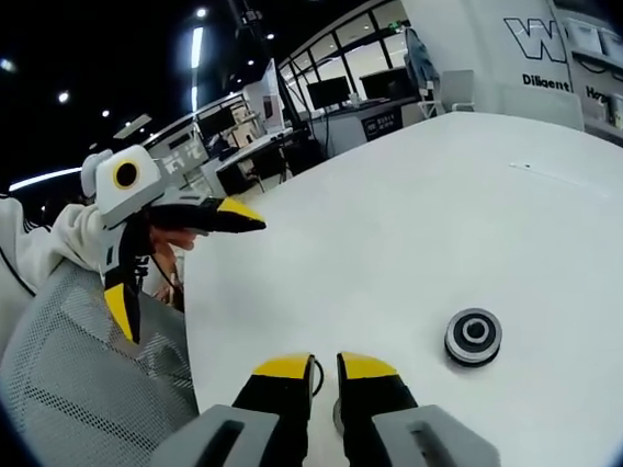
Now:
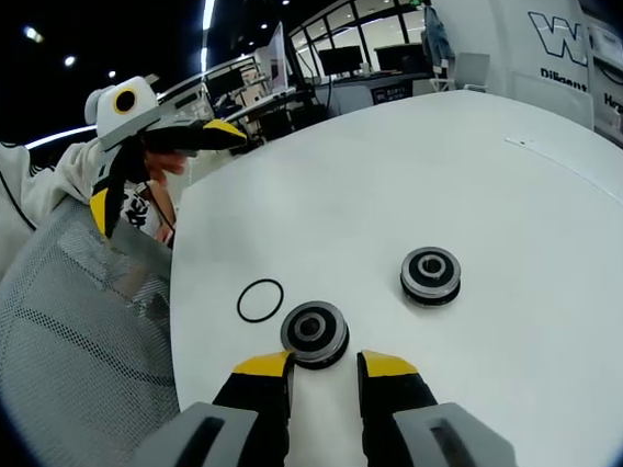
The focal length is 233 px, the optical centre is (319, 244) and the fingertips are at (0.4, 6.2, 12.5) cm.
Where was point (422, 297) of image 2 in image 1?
[467, 362]
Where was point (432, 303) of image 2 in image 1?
[476, 365]
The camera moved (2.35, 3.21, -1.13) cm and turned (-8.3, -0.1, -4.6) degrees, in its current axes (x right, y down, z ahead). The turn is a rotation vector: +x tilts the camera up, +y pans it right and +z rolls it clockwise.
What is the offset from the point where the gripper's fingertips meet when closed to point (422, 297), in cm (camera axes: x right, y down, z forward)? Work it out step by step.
Match in image 1: (467, 362)
Lens distortion: too large to triangulate
Depth ≈ 13.3 cm
Right of the camera ≈ 6.5 cm
Down from the camera ≈ 3.3 cm
Offset = (right, down, depth) - fingertips = (6.5, 3.3, 13.3) - (0.4, 6.2, 12.5) = (6.1, -2.9, 0.8) cm
If I closed now, would that point be between the fingertips? no
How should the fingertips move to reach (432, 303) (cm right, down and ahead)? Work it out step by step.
Match in image 1: (476, 365)
Lens distortion: too large to triangulate
Depth ≈ 13.2 cm
Right of the camera ≈ 7.2 cm
Down from the camera ≈ 3.7 cm
Offset = (right, down, depth) - fingertips = (7.2, 3.7, 13.2) - (0.4, 6.2, 12.5) = (6.8, -2.5, 0.7) cm
If I closed now, would that point be between the fingertips? no
